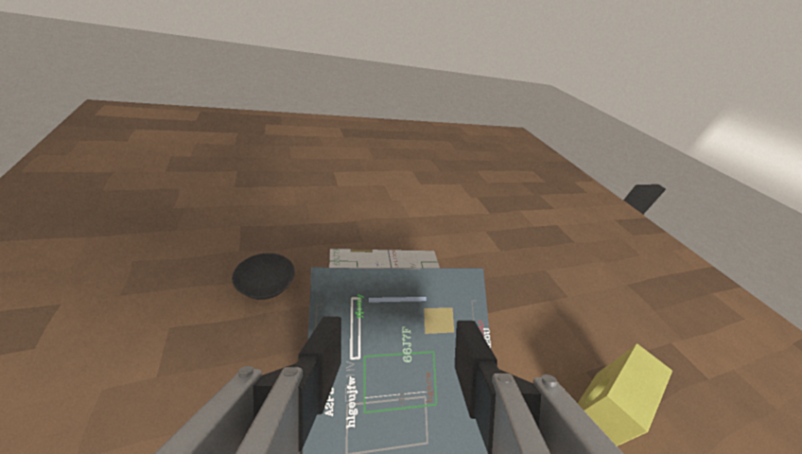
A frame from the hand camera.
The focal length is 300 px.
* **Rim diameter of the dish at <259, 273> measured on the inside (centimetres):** 5.1
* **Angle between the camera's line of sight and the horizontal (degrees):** 39
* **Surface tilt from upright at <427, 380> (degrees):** 56
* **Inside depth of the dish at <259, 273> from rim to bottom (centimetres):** 0.9
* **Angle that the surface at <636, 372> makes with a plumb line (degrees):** 90
